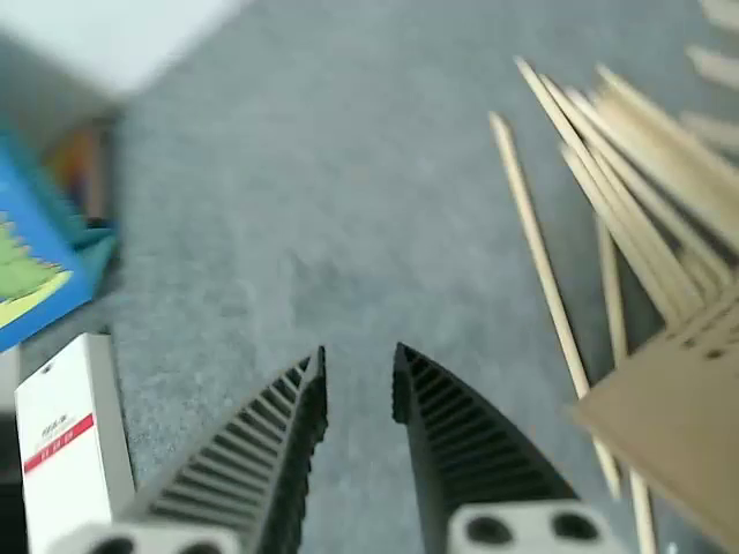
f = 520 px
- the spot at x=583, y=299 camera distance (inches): 9
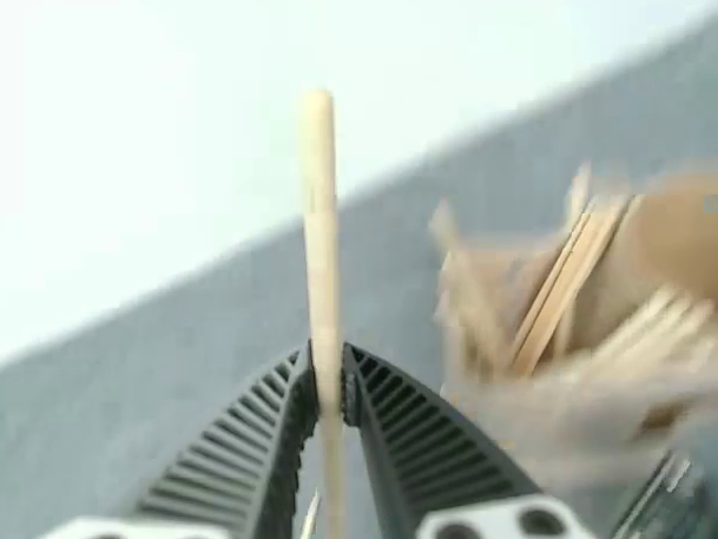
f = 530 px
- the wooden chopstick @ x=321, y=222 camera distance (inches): 4
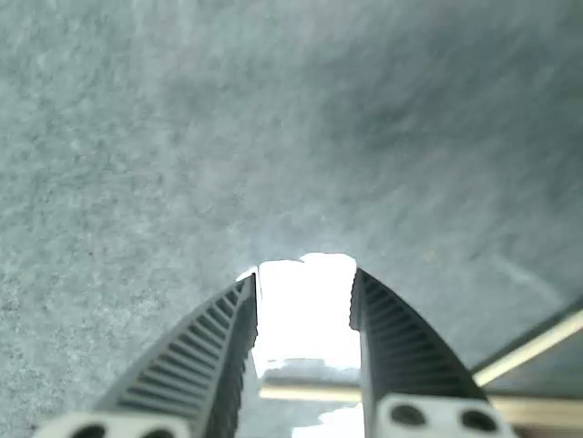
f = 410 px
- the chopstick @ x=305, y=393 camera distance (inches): 8
